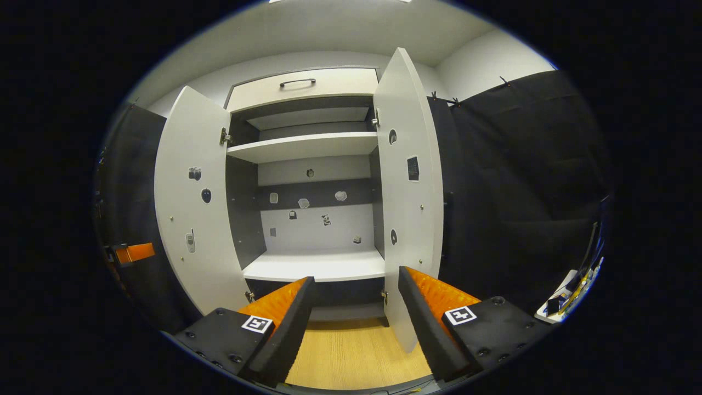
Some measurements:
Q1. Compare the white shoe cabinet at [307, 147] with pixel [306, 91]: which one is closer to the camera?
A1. pixel [306, 91]

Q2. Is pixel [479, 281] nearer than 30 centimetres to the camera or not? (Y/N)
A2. N

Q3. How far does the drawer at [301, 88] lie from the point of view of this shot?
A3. 24.7 centimetres

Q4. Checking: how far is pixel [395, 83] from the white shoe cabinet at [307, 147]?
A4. 20.9 centimetres

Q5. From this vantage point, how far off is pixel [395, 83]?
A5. 16.6 centimetres

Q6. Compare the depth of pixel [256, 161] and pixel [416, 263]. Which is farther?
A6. pixel [256, 161]

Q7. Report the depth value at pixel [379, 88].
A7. 23.1 centimetres

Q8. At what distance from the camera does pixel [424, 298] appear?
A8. 8.8 centimetres

